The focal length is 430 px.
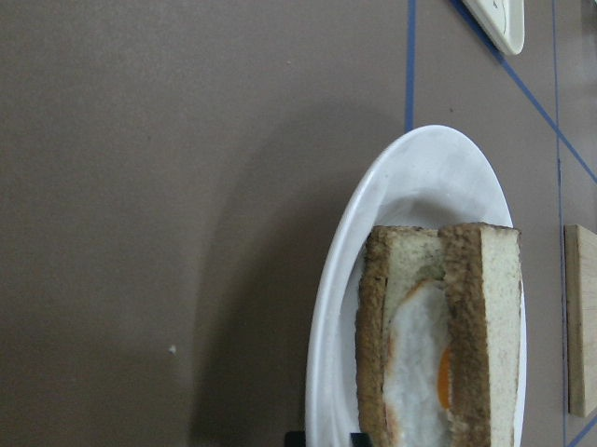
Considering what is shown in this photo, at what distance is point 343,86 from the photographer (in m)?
0.208

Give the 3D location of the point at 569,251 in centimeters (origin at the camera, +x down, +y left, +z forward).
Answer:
(3.4, -35.1, 56.1)

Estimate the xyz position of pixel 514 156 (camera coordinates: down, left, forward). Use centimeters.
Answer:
(-6.6, -20.6, 41.4)

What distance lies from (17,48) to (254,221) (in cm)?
8.7

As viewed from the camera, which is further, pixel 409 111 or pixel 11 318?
pixel 409 111

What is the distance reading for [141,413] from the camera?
12.5 centimetres

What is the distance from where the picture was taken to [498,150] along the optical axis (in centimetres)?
37.9

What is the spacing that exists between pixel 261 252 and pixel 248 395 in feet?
0.168

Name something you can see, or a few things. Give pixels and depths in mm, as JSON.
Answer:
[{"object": "egg-topped slice", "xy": [416, 372], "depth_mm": 177}]

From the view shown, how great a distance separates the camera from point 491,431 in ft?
0.528

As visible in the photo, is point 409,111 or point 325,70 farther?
point 409,111

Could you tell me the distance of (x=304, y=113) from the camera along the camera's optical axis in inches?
7.32

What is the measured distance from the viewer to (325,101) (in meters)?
0.197

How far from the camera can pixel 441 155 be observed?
8.20 inches

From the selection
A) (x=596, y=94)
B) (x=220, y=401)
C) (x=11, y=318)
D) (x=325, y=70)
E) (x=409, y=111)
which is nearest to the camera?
(x=11, y=318)

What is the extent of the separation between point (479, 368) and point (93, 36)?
0.564 feet

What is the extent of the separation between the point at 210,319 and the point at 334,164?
9.4 cm

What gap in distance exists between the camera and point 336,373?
17.7 centimetres
